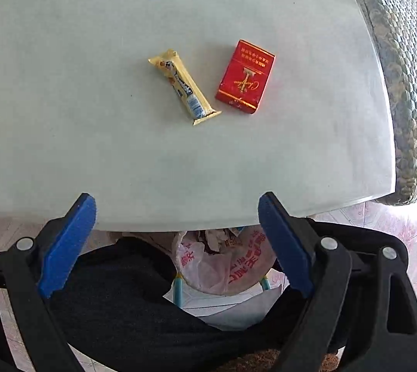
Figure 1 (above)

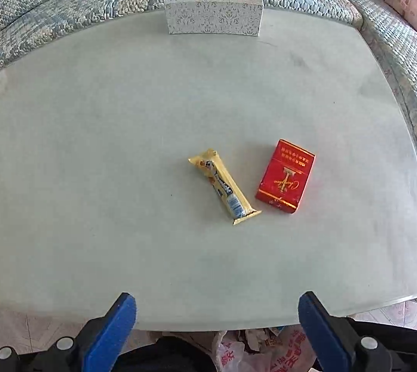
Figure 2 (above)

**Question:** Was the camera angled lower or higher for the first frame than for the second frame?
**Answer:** lower

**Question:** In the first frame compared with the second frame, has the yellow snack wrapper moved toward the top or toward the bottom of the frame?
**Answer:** toward the top

